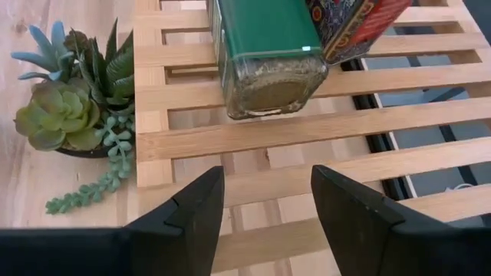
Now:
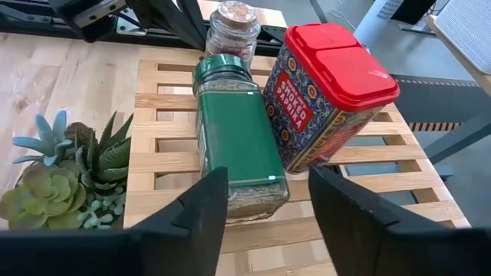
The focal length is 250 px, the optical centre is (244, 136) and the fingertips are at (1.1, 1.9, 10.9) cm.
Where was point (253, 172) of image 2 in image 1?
[282, 42]
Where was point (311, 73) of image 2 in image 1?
out of view
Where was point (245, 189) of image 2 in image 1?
[272, 64]
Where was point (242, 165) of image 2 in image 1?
[269, 35]
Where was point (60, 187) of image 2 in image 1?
[72, 103]
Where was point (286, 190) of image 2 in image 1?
[324, 65]
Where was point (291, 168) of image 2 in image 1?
[324, 56]
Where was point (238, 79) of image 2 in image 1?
out of view
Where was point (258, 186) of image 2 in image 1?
[289, 60]
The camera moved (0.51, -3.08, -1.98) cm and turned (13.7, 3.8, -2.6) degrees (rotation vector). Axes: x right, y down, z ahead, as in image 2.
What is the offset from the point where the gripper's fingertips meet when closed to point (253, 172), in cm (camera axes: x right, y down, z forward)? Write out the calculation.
Match in image 1: (282, 42)
Lens distortion: small
Without the rotation = (282, 42) rotated by (-13.7, -3.8, 2.6) degrees = (266, 107)
Parallax in y = 107 - 172 = -65 px
Pixels from centre = 107 - 136 = -29 px
Depth = (focal length * move down - pixels from centre * move ahead) / parallax = (250 * (-3.08) - (-29) * (-1.98)) / (-65) = (-770 - 57.42) / (-65) = -827.42 / (-65) = 12.7 cm
Right of the camera = (x - centre x) * depth / focal length = (253 - 244) * 12.7 / 250 = 0.5 cm
Down from the camera = (y - centre y) * depth / focal length = (172 - 136) * 12.7 / 250 = 1.8 cm
From the fingertips = (right, down, depth) - fingertips = (0.5, 1.8, 12.7) - (1.1, 1.9, 10.9) = (-0.6, -0.1, 1.8) cm
Between the fingers? no
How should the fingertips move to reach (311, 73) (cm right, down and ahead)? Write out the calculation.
Match in image 1: out of view, so can't triangulate
Estimated depth ≈ 13.9 cm
Right of the camera = (x - centre x) * depth / focal length = (311 - 244) * 13.9 / 250 = 3.7 cm
Down from the camera = (y - centre y) * depth / focal length = (73 - 136) * 13.9 / 250 = -3.5 cm
From the fingertips = (right, down, depth) - fingertips = (3.7, -3.5, 13.9) - (1.1, 1.9, 10.9) = (2.6, -5.4, 3.0) cm
Between the fingers? no
